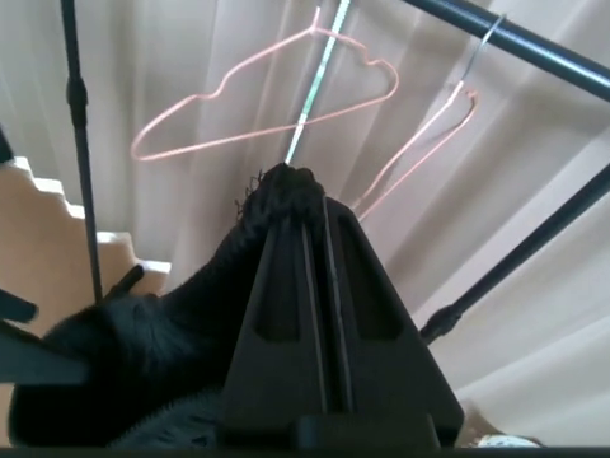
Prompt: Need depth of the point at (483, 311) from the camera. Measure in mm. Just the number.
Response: 929

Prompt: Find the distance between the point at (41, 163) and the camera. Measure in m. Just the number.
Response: 1.446

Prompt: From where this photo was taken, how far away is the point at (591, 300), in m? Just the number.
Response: 0.731

